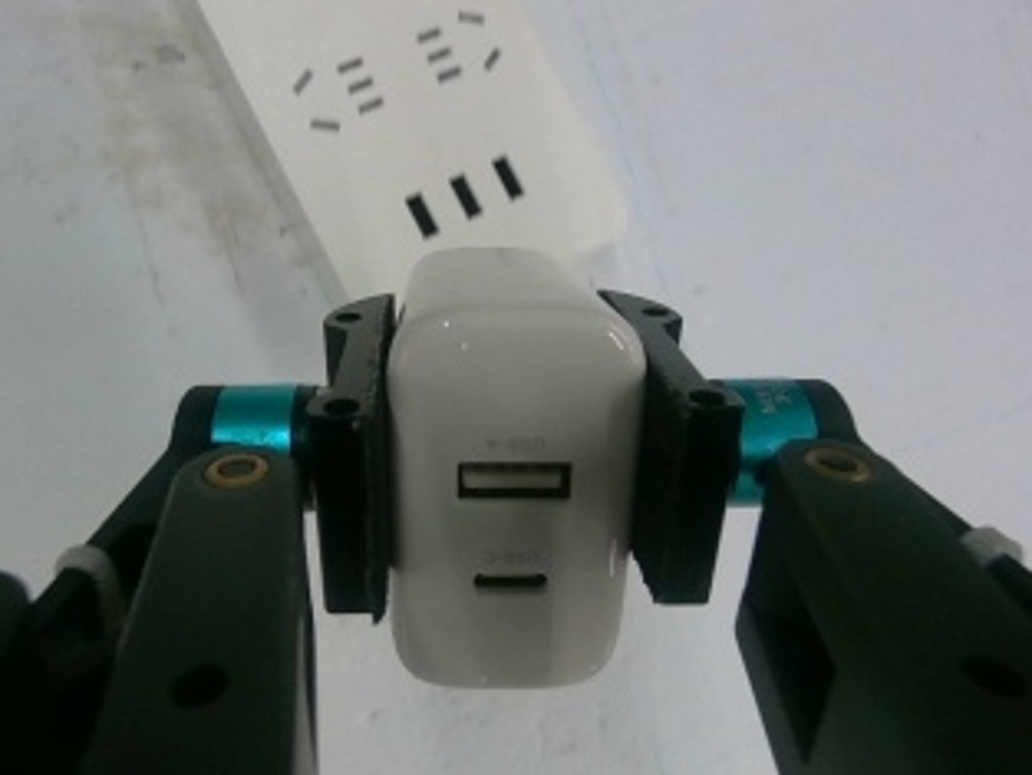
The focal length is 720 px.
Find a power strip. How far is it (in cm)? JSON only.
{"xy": [426, 150], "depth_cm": 20.0}
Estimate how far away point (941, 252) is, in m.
0.268
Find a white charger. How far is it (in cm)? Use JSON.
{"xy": [519, 364], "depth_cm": 8.7}
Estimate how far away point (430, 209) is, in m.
0.198
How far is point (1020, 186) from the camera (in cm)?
27.9
